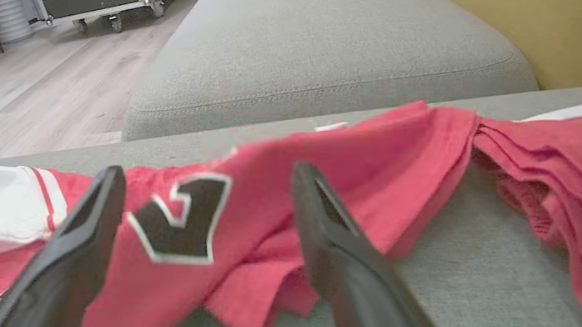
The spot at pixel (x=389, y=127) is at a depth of 24.4 centimetres.
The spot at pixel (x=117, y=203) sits 9.2 centimetres from the camera.
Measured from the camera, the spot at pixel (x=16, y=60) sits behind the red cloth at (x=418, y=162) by 199.6 centimetres.
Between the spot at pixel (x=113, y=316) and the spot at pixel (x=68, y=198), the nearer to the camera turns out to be the spot at pixel (x=113, y=316).
